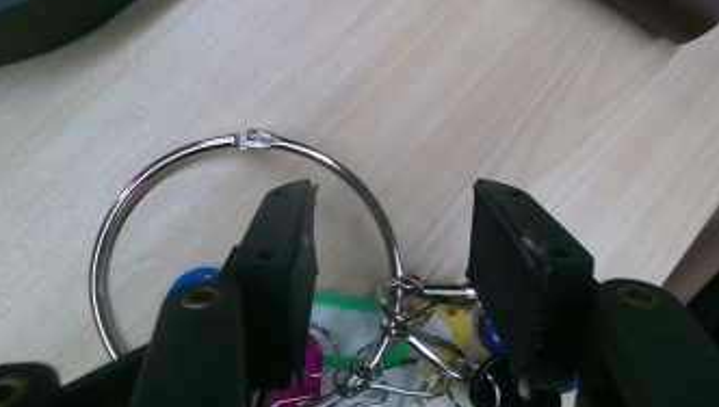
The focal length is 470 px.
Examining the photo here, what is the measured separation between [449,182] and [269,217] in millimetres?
90

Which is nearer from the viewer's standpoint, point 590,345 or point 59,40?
point 590,345

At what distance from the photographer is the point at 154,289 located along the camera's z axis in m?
0.139

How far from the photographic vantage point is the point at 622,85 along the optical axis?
18.3cm

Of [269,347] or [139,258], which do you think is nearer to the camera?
[269,347]

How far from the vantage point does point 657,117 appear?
7.36 inches

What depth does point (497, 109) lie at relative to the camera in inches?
6.63

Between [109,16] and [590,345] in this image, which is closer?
[590,345]

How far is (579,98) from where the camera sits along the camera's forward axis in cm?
17.7

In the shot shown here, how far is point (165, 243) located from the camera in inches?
5.49

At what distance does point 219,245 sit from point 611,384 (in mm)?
110

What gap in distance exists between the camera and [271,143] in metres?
0.147

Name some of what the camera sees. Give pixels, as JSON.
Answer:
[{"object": "large metal key ring", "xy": [390, 241]}]

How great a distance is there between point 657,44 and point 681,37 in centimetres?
1.4

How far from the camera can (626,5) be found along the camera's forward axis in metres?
0.172

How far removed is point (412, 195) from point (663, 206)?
10.6 centimetres

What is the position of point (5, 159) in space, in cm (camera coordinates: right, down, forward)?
(-9.9, -1.2, 12.8)

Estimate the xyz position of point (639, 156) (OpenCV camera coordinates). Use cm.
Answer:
(10.9, -1.8, 18.5)
